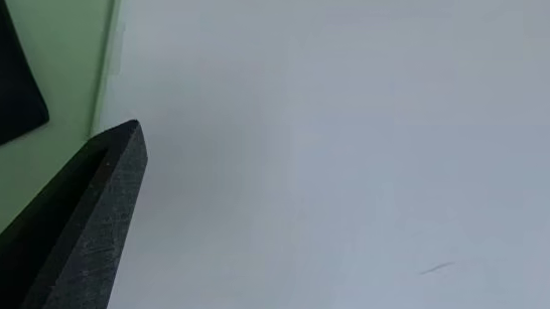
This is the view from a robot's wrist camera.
(1) Point (287, 258) closer than 0.2 meters to the lens?
Options: No | Yes
Solution: No
(2) what depth is point (70, 50) at
Options: 0.228 meters | 0.375 meters
Solution: 0.375 meters
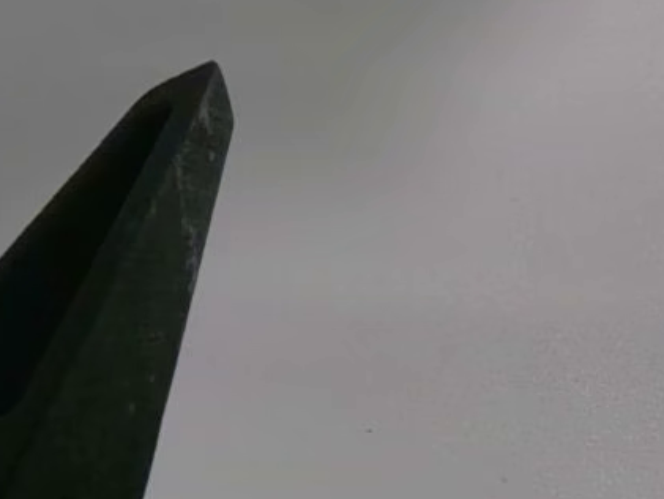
(3) Point (319, 251) closer than 0.13 meters to the lens?
Options: No | Yes
Solution: No
(4) what depth is point (376, 479) at
Options: 0.244 meters | 0.423 meters | 0.141 meters | 0.733 meters
Solution: 0.244 meters
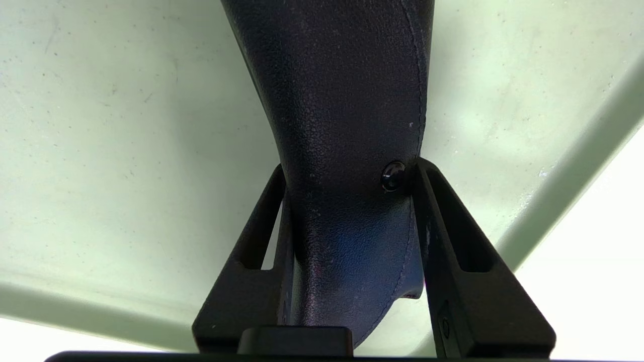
(5) Point (57, 89) closer than 0.05 meters to the lens?
Options: No | Yes
Solution: No
(6) what depth is point (295, 104) at
Options: 0.344 meters | 0.089 meters | 0.678 meters | 0.175 meters
Solution: 0.089 meters
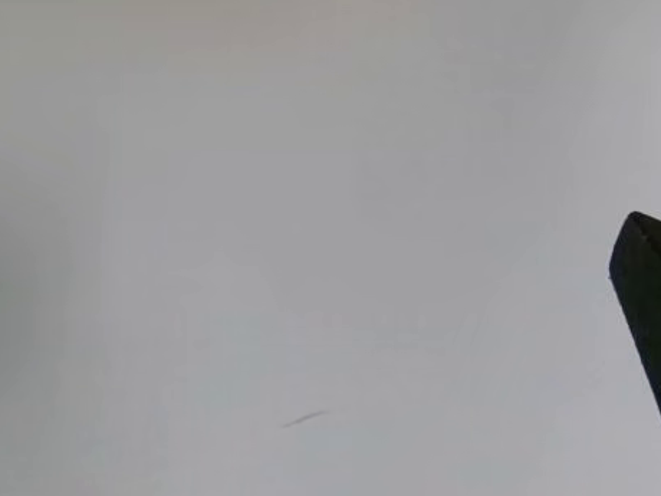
(7) Point (549, 147) closer than 0.2 meters to the lens?
Options: Yes | No
Solution: No
(8) what depth is point (56, 401) at
Options: 0.092 meters | 0.181 meters | 0.047 meters | 0.354 meters
Solution: 0.354 meters
